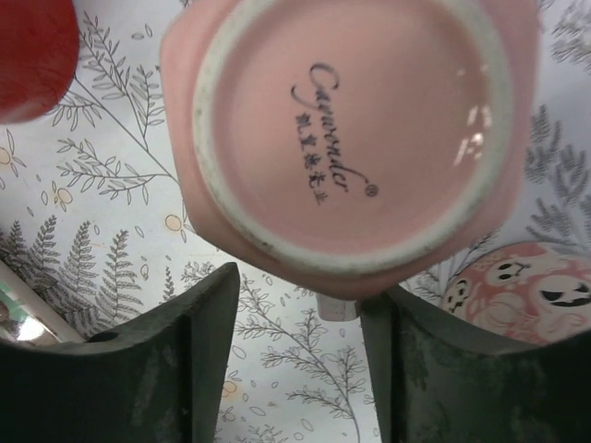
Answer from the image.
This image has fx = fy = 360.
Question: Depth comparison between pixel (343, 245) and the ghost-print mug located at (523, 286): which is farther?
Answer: the ghost-print mug located at (523, 286)

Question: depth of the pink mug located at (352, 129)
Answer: ~7 cm

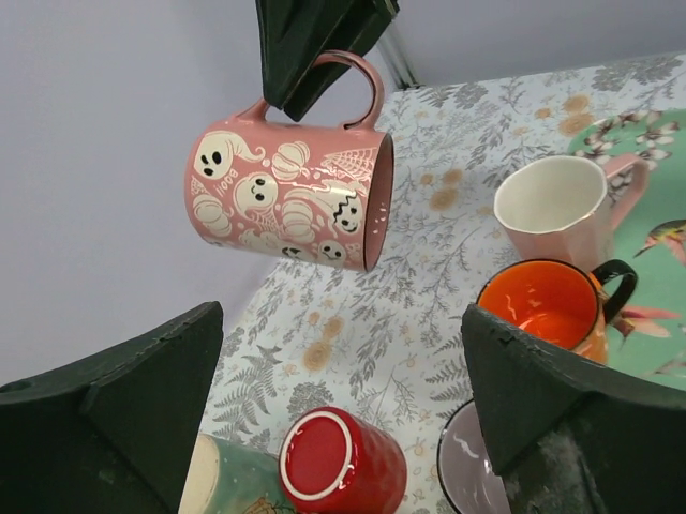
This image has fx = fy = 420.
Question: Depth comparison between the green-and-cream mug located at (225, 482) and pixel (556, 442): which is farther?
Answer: the green-and-cream mug located at (225, 482)

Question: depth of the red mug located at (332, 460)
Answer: ~33 cm

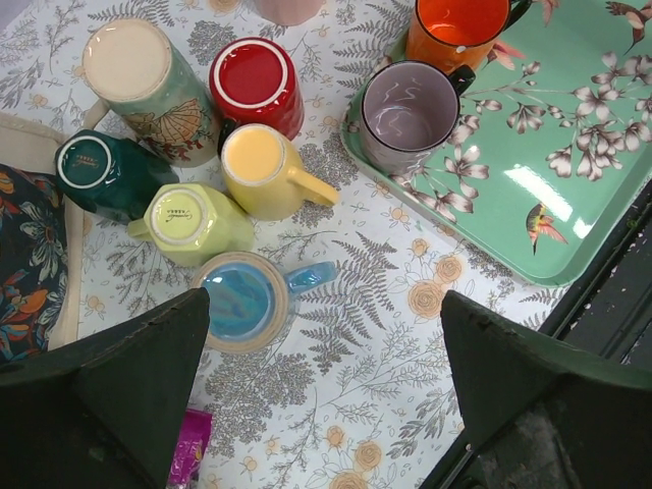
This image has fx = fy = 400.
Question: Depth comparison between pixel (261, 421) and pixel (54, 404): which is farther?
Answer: pixel (261, 421)

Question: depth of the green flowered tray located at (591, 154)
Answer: ~44 cm

